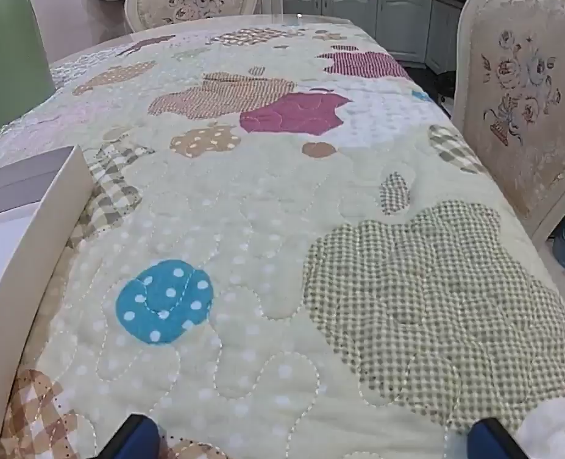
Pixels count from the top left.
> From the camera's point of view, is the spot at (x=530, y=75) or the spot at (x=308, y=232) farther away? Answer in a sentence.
Between the spot at (x=308, y=232) and the spot at (x=530, y=75), the one lying at greater depth is the spot at (x=530, y=75).
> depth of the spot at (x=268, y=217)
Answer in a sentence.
The photo places the spot at (x=268, y=217) at a depth of 17.8 cm.
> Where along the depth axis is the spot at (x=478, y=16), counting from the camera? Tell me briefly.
The spot at (x=478, y=16) is at a depth of 59.8 cm.
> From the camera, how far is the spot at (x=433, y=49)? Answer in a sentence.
The estimated depth of the spot at (x=433, y=49) from the camera is 267.7 cm.
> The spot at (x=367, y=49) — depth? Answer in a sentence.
The spot at (x=367, y=49) lies at roughly 42.8 cm from the camera.
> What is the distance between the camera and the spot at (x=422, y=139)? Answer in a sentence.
Relative to the camera, the spot at (x=422, y=139) sits at a depth of 23.5 cm.
